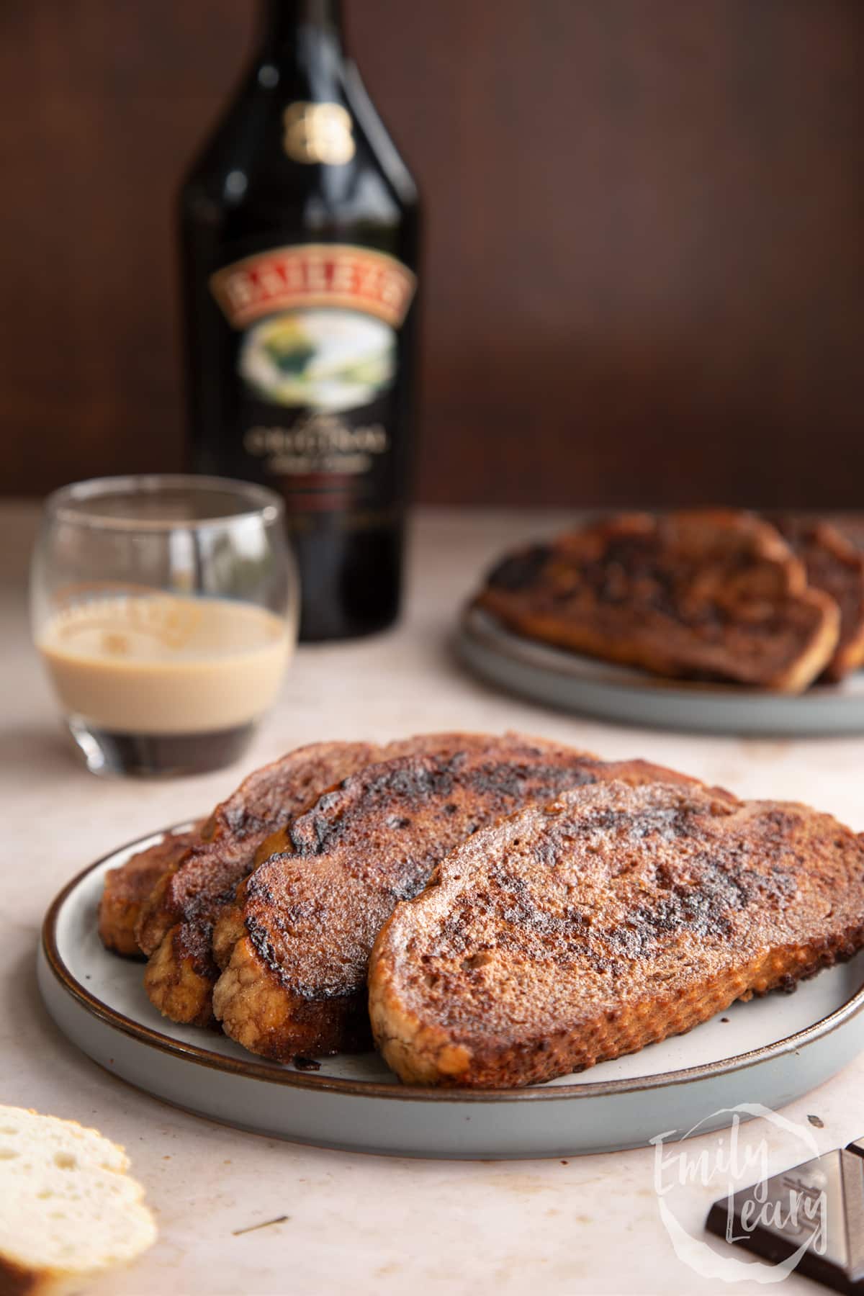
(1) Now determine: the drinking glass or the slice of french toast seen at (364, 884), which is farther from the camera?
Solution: drinking glass
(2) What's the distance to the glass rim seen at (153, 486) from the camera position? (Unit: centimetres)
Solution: 74.4
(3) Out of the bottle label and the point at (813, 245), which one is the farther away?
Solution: point at (813, 245)
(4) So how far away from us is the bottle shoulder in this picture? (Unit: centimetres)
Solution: 80.2
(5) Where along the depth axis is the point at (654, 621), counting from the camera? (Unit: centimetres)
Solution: 79.9
